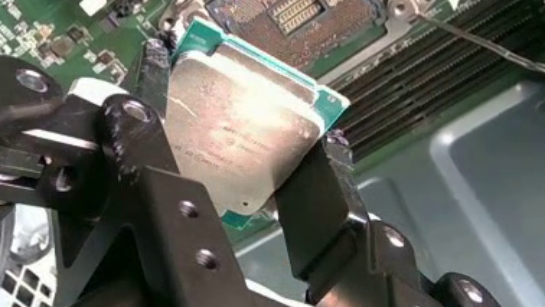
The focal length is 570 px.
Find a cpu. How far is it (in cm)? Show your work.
Position in the image: (245, 137)
Edge pixels: (172, 60), (295, 167)
Size in pixels = √((295 − 172)² + (167 − 60)²) = 163 px
True size ≈ 4.3 cm
Distance from the camera = focal length × true size / size in pixels = 570 × 4.3 / 163 = 15.0 cm
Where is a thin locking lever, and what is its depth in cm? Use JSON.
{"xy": [488, 46], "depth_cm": 24.9}
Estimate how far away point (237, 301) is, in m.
0.076
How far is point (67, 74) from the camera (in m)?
0.259
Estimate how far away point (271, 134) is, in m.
0.147
